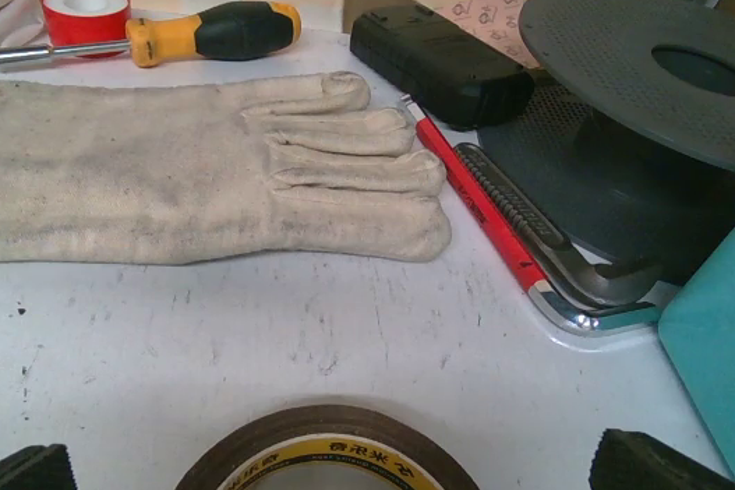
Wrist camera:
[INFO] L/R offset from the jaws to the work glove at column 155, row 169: 7.4cm left.
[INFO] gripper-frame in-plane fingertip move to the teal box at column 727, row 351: 14.6cm right; 3.9cm down.
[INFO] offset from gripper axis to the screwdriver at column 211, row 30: 7.0cm left; 6.0cm up.
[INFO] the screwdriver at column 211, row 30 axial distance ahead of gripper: 28.4cm.
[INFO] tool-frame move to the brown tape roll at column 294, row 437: 0.9cm left; 4.4cm down; 5.4cm forward.
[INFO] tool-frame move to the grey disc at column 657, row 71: 16.5cm right; 4.4cm up; 21.9cm forward.
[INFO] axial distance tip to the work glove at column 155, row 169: 15.8cm.
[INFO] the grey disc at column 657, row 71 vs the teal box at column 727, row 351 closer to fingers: The teal box.
